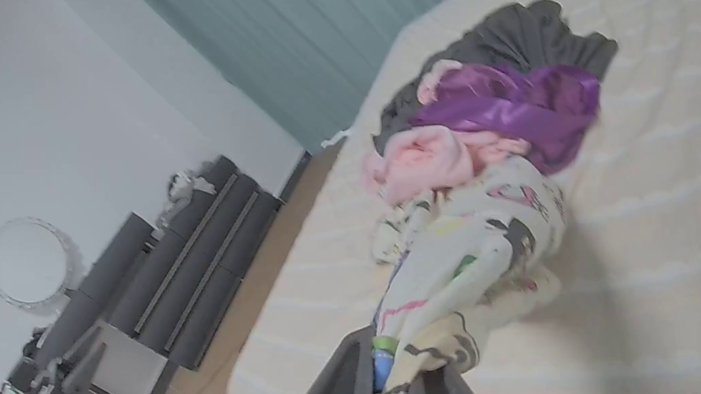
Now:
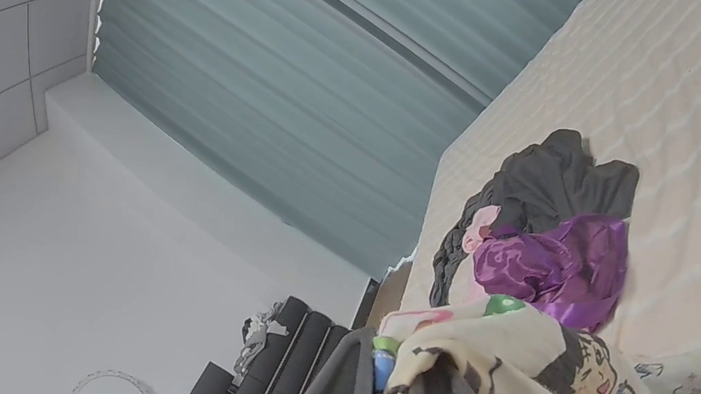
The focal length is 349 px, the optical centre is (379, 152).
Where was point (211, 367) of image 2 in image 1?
[132, 217]
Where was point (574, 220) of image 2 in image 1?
[547, 70]
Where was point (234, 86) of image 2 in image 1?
out of view
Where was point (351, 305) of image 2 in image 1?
[281, 172]
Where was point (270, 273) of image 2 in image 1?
[204, 130]
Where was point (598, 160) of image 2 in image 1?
[576, 33]
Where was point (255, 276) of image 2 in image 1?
[187, 130]
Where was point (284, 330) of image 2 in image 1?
[210, 188]
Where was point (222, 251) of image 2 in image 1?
[156, 100]
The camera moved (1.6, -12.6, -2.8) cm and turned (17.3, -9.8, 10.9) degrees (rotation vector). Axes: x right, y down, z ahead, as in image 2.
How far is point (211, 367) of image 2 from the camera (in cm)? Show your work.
Same point in image 1: (132, 217)
Lens distortion: too large to triangulate
Estimated depth ~ 161.0 cm
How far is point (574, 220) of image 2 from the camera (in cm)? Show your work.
Same point in image 1: (547, 70)
Lens distortion: too large to triangulate
Estimated depth ~ 44.0 cm
